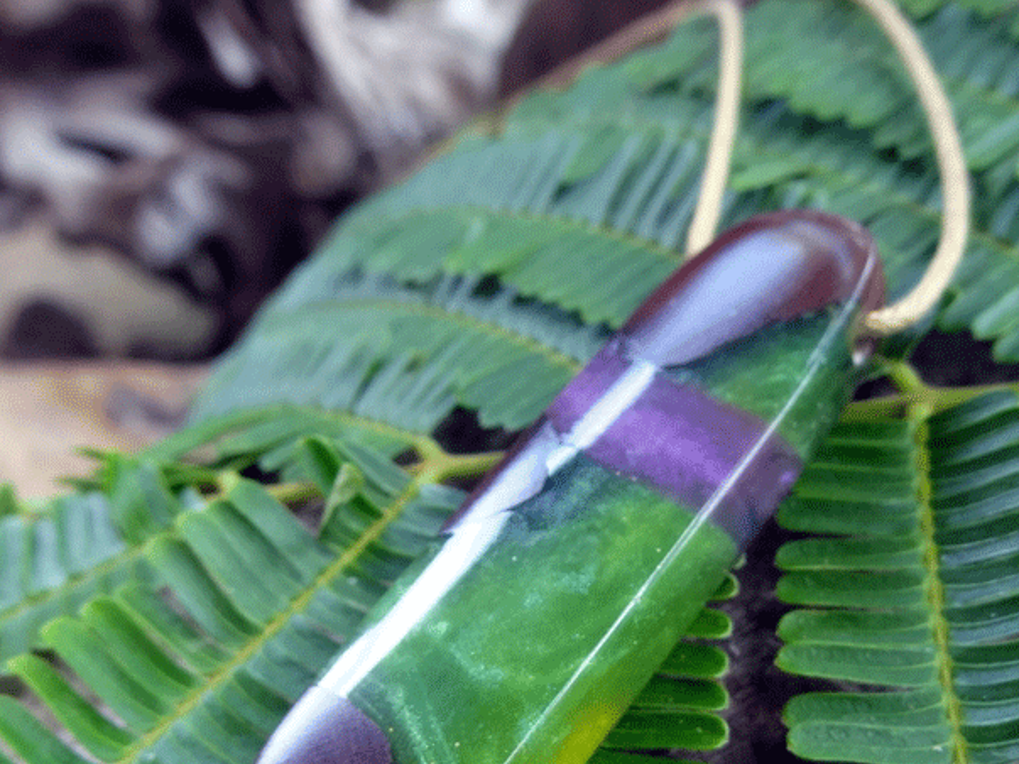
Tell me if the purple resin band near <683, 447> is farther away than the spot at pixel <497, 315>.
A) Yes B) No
B

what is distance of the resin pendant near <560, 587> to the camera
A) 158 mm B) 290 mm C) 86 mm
C

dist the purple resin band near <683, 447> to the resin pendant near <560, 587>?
11 mm

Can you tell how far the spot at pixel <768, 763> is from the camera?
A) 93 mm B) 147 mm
A

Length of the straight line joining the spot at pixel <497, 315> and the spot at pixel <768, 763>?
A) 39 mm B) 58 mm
A

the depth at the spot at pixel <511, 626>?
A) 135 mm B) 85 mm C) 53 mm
B

